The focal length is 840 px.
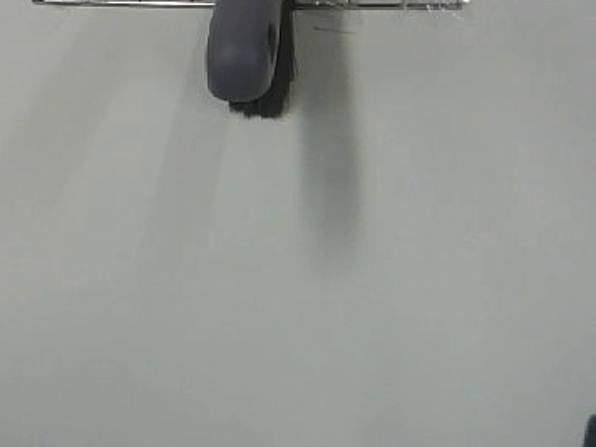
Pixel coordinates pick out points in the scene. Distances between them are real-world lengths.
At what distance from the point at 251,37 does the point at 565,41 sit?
0.287 m

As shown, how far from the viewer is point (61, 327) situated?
414 millimetres

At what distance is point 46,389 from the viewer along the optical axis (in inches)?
15.40

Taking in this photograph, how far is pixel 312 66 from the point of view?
1.782 ft

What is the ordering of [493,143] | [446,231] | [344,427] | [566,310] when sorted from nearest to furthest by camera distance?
[344,427] → [566,310] → [446,231] → [493,143]

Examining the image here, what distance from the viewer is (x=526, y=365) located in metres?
0.394

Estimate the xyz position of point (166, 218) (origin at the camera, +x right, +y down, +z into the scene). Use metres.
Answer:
(-0.072, -0.003, 0.459)

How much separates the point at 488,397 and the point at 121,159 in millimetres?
248

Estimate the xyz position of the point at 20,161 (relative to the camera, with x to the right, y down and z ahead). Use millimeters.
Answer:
(-163, -36, 491)

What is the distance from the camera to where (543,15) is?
568 mm

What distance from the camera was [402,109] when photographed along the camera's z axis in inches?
20.21

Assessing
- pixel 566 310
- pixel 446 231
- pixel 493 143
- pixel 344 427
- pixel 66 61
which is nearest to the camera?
pixel 344 427

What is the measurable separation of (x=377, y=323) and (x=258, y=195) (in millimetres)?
107

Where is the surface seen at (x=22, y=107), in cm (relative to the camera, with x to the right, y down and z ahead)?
(-17.1, -7.2, 52.2)

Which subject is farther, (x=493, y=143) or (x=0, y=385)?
(x=493, y=143)

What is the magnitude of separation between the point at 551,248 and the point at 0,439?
28.7 centimetres

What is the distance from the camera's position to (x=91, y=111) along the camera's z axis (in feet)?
1.703

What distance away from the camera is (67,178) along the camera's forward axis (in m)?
0.481

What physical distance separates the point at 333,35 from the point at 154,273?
0.220 metres

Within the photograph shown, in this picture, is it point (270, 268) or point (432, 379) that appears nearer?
point (432, 379)

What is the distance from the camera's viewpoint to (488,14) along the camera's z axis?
573 mm

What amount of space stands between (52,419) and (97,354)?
0.125 feet

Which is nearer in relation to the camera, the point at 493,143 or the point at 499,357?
the point at 499,357
